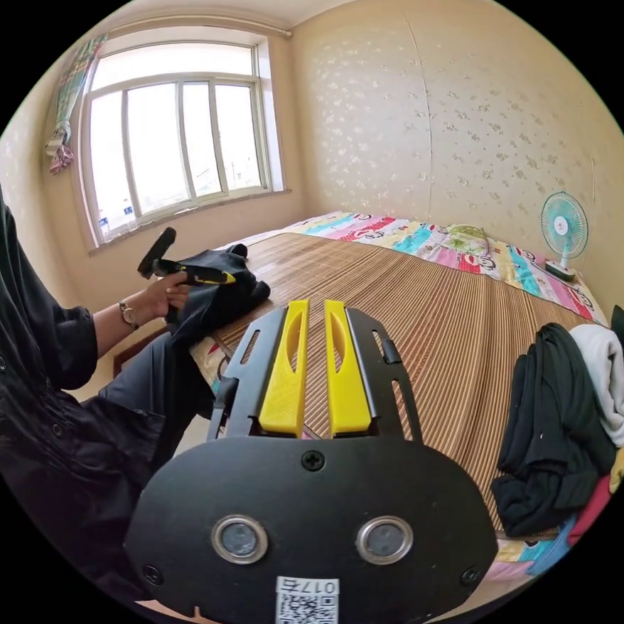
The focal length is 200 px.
### How far is the cartoon-print sheet near (427, 236) from me, looking through this camera? (in m) A rough figure will do. Answer in a sentence.
Measured from the camera, the cartoon-print sheet near (427, 236) is 1.2 metres away.

### Report the depth value at the point at (345, 284). (in m) A rough figure will do. Answer in a sentence.
Along the camera's viewing axis, the point at (345, 284) is 0.7 metres out.

### Depth of the point at (378, 146) from the viewer? (in m) A rough figure will do. Answer in a sentence.
In camera coordinates, the point at (378, 146) has a depth of 1.4 metres.

